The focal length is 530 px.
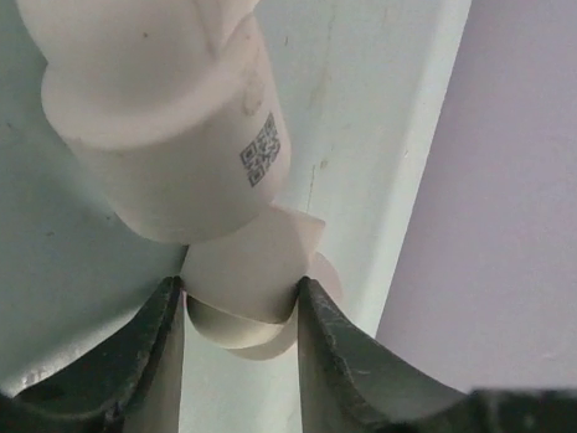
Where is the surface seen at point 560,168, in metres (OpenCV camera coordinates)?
(0.242, -0.043, 0.493)

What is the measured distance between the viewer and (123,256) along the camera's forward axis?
12.0 cm

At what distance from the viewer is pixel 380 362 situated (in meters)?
0.088

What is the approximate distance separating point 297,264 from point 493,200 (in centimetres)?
43.1

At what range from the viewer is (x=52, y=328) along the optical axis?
10.7 centimetres

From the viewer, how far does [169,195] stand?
8.4 centimetres

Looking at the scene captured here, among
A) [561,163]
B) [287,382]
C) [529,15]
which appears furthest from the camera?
[561,163]

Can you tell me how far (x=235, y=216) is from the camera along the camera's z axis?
9.4cm

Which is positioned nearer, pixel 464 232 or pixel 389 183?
pixel 389 183

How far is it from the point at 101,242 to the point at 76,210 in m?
0.012

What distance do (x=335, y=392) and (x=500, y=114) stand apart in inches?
18.66

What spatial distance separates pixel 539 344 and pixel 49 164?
1.921 feet

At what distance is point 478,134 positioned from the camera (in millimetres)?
514

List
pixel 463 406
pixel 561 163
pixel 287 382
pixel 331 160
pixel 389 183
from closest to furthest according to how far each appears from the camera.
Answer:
pixel 463 406, pixel 331 160, pixel 287 382, pixel 389 183, pixel 561 163

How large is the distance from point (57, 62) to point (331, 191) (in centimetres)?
17.9

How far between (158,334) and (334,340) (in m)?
0.033

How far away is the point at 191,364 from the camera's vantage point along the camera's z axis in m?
0.173

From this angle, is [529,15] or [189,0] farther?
[529,15]

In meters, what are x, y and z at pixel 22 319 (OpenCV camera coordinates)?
(-0.051, 0.020, 0.098)

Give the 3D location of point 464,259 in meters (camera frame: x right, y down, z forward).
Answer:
(0.183, 0.046, 0.572)

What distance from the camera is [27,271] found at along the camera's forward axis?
3.75 inches

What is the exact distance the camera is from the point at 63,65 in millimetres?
72

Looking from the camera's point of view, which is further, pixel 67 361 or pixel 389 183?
pixel 389 183
